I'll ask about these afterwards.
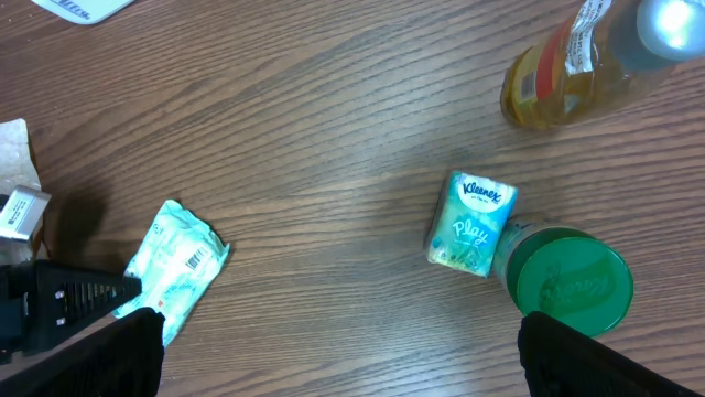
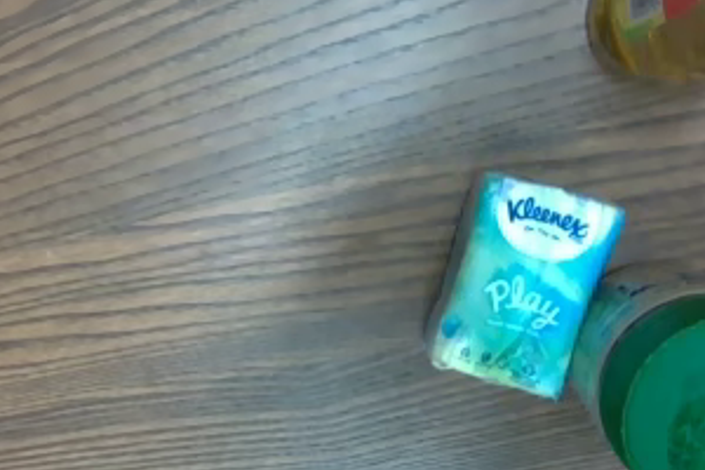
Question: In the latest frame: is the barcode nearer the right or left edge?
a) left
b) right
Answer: b

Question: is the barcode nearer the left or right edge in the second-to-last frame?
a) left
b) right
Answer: b

